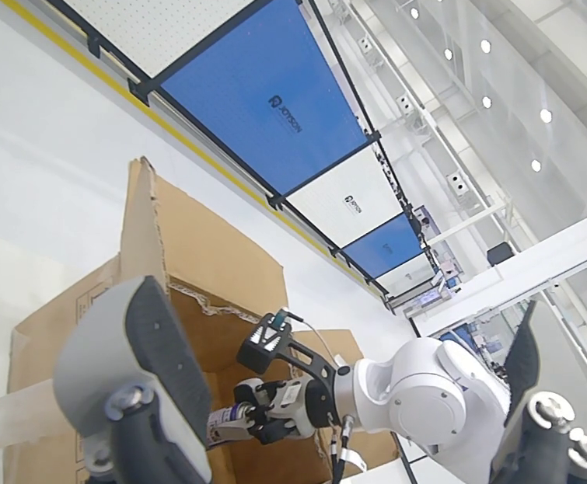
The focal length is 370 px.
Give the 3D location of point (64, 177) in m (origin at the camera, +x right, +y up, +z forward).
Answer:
(-0.840, 0.234, 1.491)

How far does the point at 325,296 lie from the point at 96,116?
2.211 m

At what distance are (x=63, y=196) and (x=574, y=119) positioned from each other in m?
6.613

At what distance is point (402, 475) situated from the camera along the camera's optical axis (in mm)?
2635

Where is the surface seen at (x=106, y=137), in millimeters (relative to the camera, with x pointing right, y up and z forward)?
(-849, 475, 1855)

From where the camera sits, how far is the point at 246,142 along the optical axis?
282.5 cm

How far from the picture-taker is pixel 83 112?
71.10 inches

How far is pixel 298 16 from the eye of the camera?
7.320ft

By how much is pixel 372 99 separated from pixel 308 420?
25.741 ft

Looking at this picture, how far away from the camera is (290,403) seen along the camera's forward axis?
38.9cm

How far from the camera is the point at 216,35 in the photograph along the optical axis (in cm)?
219.1

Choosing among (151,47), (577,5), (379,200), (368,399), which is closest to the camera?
(368,399)

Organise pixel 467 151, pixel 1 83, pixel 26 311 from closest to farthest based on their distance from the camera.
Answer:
1. pixel 26 311
2. pixel 1 83
3. pixel 467 151

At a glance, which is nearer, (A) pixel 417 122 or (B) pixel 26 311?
(B) pixel 26 311

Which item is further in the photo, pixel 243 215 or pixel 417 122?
pixel 417 122

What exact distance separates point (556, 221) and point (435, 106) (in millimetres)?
3297

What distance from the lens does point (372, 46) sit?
7703mm

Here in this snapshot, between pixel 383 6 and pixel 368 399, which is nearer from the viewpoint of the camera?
pixel 368 399

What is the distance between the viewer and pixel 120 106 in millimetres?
2092

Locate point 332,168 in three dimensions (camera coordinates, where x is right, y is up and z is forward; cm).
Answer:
(34.3, 63.5, 328.5)

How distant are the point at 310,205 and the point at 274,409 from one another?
3.258 metres

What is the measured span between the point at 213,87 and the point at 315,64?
655 millimetres

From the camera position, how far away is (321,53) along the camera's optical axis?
2.442 metres
